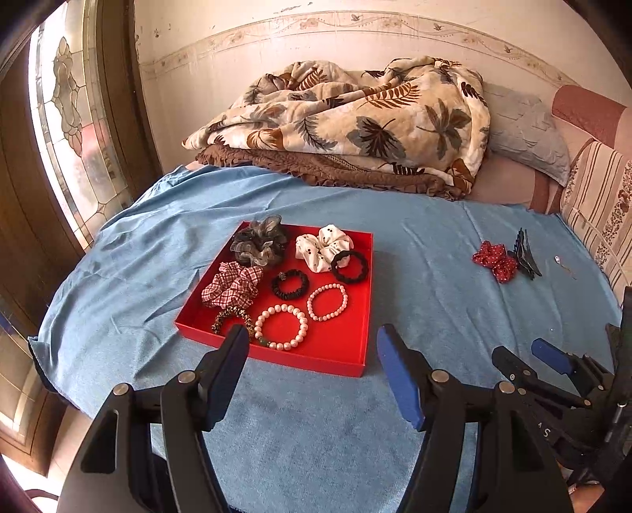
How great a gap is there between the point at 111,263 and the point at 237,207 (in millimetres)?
330

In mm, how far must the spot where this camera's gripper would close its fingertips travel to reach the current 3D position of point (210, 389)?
71

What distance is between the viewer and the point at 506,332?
0.270m

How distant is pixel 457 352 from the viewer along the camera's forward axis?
0.263 m

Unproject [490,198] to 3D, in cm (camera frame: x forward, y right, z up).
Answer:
(56.3, 52.4, 19.8)

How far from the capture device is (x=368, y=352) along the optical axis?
0.276 meters

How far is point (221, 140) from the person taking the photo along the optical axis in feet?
2.143

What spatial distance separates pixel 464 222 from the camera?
478 millimetres

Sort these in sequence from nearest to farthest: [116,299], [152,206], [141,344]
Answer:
[141,344], [116,299], [152,206]

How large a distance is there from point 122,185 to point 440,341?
1.259 m

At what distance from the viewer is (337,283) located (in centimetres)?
35.8

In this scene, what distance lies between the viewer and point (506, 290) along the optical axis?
0.329m

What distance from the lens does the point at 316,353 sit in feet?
0.902

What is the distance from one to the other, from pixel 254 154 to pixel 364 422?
2.428 ft

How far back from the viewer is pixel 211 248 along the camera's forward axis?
0.429 m

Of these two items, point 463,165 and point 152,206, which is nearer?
point 463,165

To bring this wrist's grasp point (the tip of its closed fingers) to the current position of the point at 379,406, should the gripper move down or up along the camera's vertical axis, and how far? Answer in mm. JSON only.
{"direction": "down", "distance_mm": 116}

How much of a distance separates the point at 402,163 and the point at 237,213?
16.29 inches

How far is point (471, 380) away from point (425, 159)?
513 mm

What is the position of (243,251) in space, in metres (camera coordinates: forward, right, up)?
(0.348, -0.103, 0.020)

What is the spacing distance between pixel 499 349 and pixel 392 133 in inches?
20.04

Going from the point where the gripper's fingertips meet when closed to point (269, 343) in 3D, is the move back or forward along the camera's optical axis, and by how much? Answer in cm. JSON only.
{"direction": "forward", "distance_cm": 14.8}

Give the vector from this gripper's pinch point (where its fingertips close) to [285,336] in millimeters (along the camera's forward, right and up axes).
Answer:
(162, -35, -54)

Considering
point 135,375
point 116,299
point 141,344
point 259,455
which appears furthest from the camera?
point 116,299

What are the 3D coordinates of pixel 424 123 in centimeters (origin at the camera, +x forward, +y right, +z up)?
(46.5, 26.4, 33.9)

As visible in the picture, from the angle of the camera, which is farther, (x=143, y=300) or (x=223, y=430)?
(x=143, y=300)

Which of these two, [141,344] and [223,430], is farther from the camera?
[141,344]
